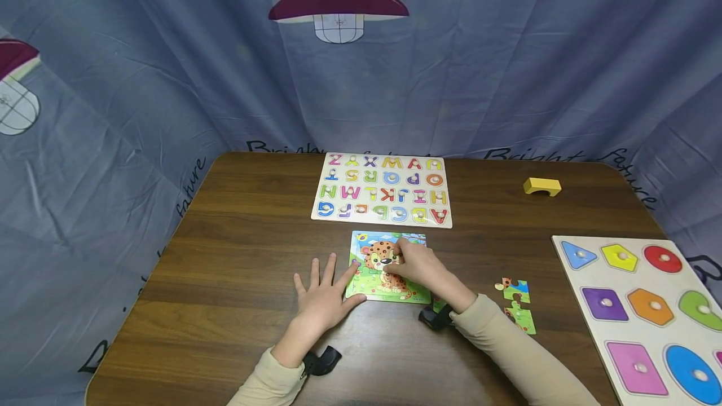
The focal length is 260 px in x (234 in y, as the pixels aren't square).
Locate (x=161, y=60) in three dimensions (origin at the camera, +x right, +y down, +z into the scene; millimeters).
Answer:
(-345, -283, 473)

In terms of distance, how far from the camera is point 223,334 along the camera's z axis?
1.447ft

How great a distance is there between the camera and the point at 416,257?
1.400ft

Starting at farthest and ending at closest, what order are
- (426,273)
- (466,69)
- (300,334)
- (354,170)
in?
(354,170)
(466,69)
(426,273)
(300,334)

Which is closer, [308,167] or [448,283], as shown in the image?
[448,283]

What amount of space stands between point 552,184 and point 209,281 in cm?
74.3

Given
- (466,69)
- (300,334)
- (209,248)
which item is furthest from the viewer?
(209,248)

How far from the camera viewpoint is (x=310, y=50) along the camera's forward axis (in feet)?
1.447

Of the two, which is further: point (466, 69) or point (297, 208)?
point (297, 208)

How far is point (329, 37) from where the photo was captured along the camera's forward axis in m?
0.424

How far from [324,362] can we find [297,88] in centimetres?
51.7

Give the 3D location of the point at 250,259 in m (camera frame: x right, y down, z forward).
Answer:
(-0.205, 0.124, 0.522)

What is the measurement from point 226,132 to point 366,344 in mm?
595

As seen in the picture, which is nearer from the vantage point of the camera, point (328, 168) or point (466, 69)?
point (466, 69)

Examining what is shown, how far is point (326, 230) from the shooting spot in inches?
21.88

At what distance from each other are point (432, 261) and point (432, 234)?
0.444ft

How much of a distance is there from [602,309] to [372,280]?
38.4cm

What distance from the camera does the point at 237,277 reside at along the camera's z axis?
501 millimetres

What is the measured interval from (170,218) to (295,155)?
1.045 feet

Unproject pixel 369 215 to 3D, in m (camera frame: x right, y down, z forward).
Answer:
(0.032, 0.030, 0.569)

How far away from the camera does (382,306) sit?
45.9 cm

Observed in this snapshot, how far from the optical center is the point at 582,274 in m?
0.482

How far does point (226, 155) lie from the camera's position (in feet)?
2.302
